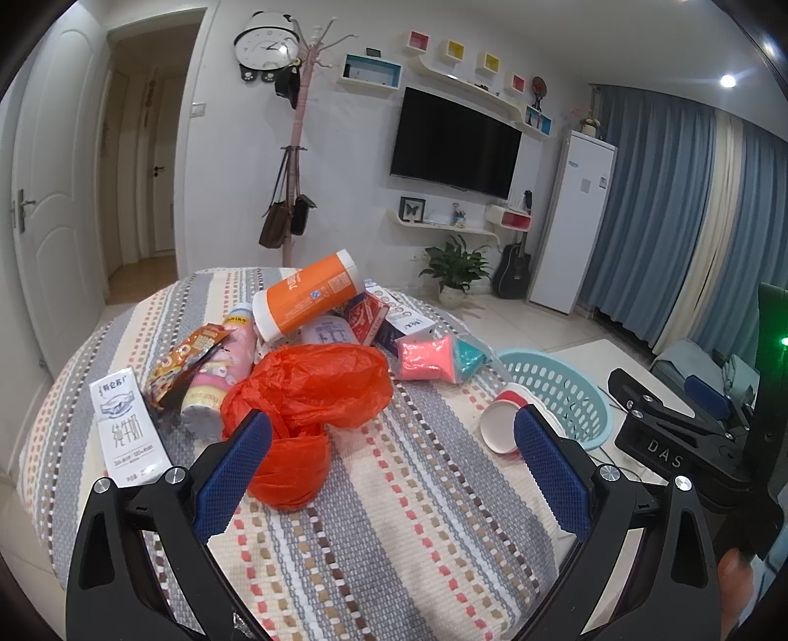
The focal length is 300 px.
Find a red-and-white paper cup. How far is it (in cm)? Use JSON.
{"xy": [502, 426], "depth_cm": 26.0}
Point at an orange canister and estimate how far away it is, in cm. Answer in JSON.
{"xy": [308, 301], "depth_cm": 28.8}
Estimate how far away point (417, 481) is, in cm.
21.9
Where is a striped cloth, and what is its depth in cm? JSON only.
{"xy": [374, 533], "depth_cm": 17.5}
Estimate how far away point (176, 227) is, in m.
1.41
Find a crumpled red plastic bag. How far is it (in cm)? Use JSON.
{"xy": [310, 394], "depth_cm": 20.0}
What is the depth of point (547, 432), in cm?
8.6
